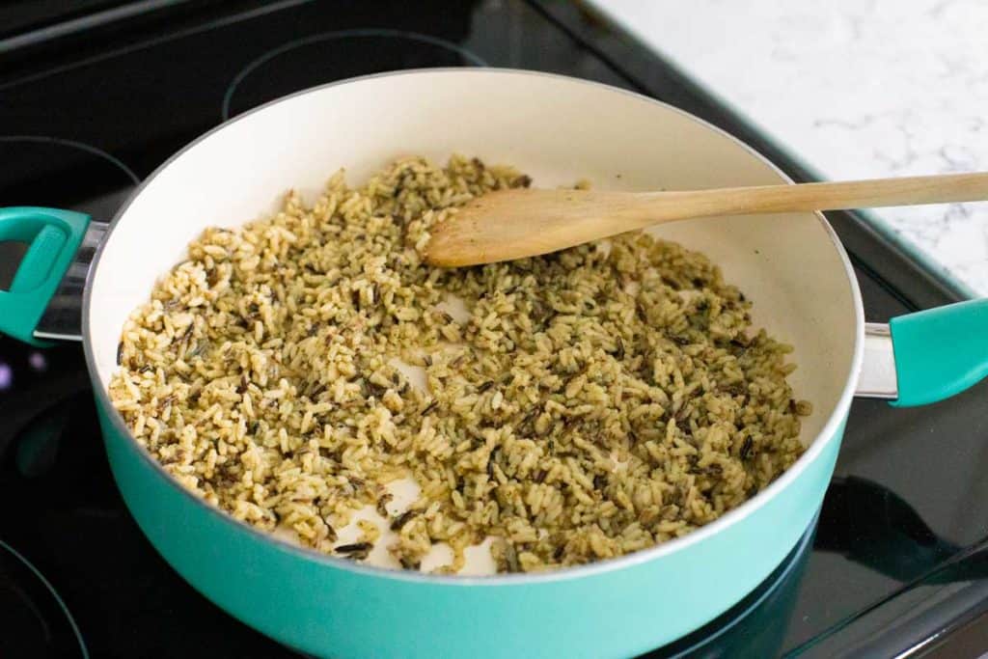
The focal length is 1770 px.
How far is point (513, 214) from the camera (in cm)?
79.2
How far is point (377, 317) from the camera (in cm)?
78.5
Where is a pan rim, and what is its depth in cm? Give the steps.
Pixel: (503, 577)
Opposite edges: (82, 328), (847, 411)
Size in the image = √((847 - 82)² + (411 - 328)²) = 769 px
Physical size ≈ 27.0 cm
Depth = focal length × physical size / size in the image = 1770 × 27.0 / 769 = 62.1 cm
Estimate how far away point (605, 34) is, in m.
0.92
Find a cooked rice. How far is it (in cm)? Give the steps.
Pixel: (500, 404)
Opposite edges: (124, 344), (801, 414)
Size in the image = √((801 - 124)² + (414 - 344)²) = 681 px
Physical size ≈ 28.9 cm
Depth = focal length × physical size / size in the image = 1770 × 28.9 / 681 = 75.1 cm
